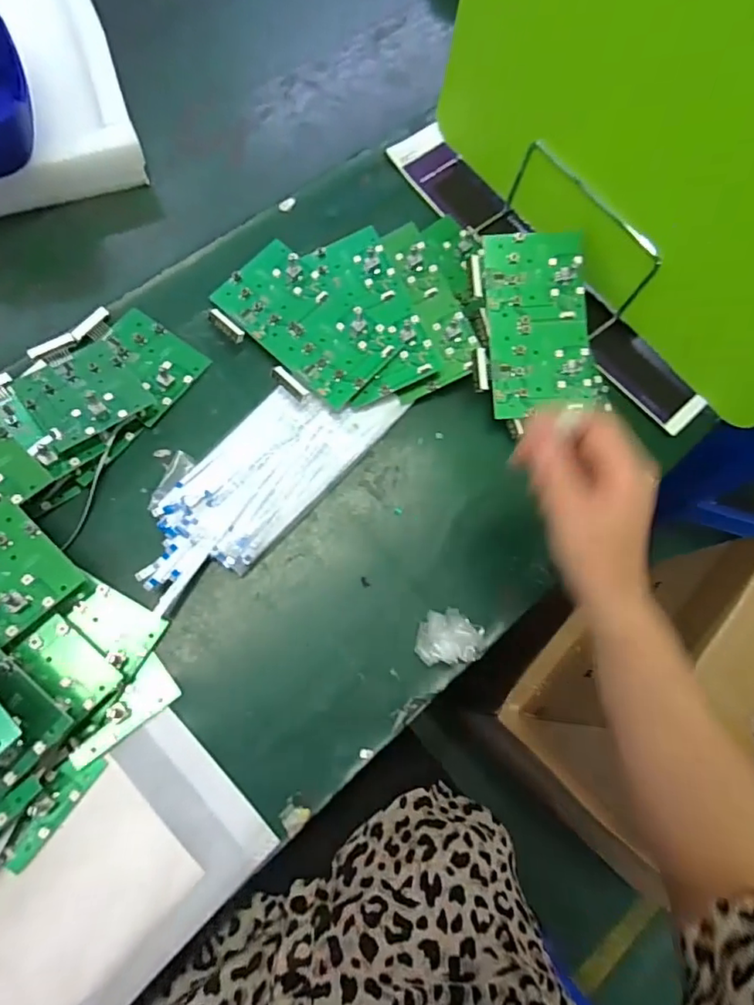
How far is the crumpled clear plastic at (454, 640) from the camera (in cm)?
39.5
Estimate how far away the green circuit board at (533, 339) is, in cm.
44.5
